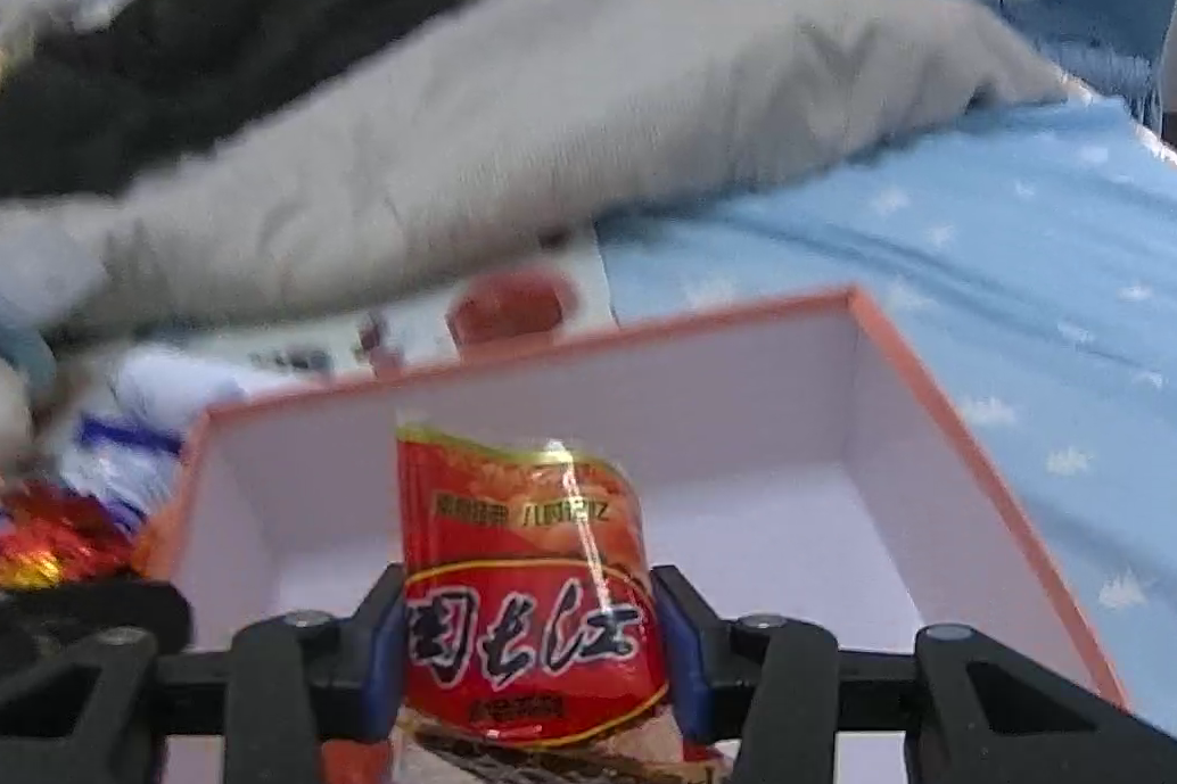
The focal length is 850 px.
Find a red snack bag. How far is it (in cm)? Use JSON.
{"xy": [529, 600], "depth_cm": 12.2}
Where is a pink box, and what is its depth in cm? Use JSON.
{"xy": [801, 465], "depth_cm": 46.1}
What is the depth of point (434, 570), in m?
0.125
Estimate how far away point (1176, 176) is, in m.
0.640
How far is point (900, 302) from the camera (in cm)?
55.5
